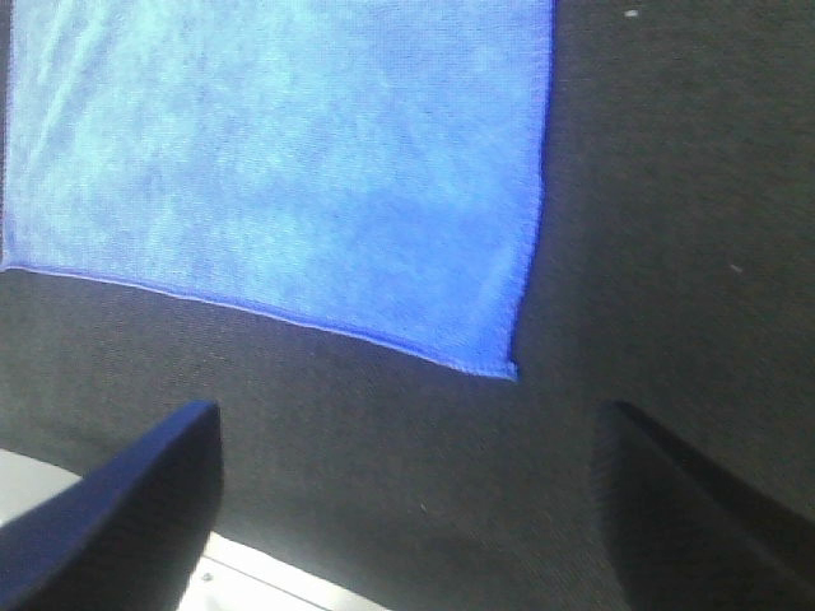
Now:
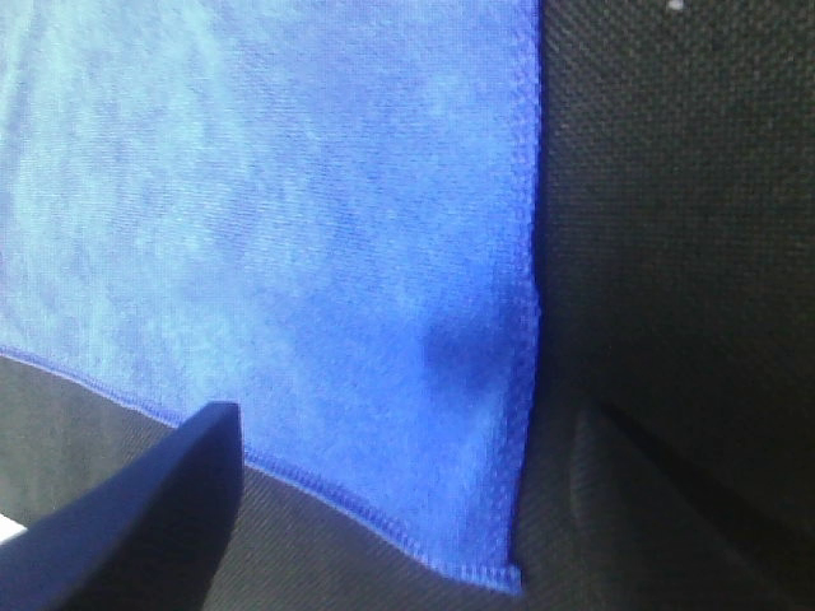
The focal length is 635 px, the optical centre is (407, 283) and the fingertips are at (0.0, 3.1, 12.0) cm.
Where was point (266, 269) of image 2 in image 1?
[340, 175]
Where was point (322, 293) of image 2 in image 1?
[386, 188]
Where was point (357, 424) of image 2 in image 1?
[401, 284]
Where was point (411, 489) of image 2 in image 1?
[440, 323]
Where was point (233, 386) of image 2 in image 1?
[293, 270]
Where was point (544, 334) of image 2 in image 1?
[543, 208]
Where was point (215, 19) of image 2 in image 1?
[312, 0]
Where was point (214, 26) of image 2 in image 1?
[311, 4]
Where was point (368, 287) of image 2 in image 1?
[423, 182]
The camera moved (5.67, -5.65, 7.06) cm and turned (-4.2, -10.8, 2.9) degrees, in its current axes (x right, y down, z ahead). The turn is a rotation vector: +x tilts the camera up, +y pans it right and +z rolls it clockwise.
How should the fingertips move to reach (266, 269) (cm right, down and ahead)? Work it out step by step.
Same point in image 1: (340, 175)
Lens distortion: small
Without the rotation = (340, 175) rotated by (4.2, 10.8, -2.9) degrees = (453, 127)
Parallax in x = 453 − 266 = 187 px
Pixels from centre = 453 − 407 = 46 px
Depth = (focal length × move right − pixels from centre × move ahead) / parallax = (635 × 5.67 − 46 × 7.06) / 187 = (3600.45 − 324.76) / 187 = 3275.69 / 187 = 17.5 cm
Right of the camera = (x − centre x) × depth / focal length = (266 − 407) × 17.5 / 635 = -3.9 cm
Down from the camera = (y − centre y) × depth / focal length = (269 − 283) × 17.5 / 635 = -0.4 cm
From the fingertips = (right, down, depth) − fingertips = (-3.9, -0.4, 17.5) − (0.0, 3.1, 12.0) = (-3.9, -3.5, 5.5) cm
Between the fingers? no
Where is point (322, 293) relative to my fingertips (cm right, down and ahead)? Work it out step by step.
Same point in image 1: (386, 188)
Lens distortion: small
Without the rotation = (386, 188) rotated by (4.2, 10.8, -2.9) degrees = (501, 136)
Parallax in x = 501 − 322 = 179 px
Pixels from centre = 501 − 407 = 94 px
Depth = (focal length × move right − pixels from centre × move ahead) / parallax = (635 × 5.67 − 94 × 7.06) / 179 = (3600.45 − 663.64) / 179 = 2936.81 / 179 = 16.4 cm
Right of the camera = (x − centre x) × depth / focal length = (322 − 407) × 16.4 / 635 = -2.2 cm
Down from the camera = (y − centre y) × depth / focal length = (293 − 283) × 16.4 / 635 = 0.3 cm
From the fingertips = (right, down, depth) − fingertips = (-2.2, 0.3, 16.4) − (0.0, 3.1, 12.0) = (-2.2, -2.8, 4.4) cm
Between the fingers? no
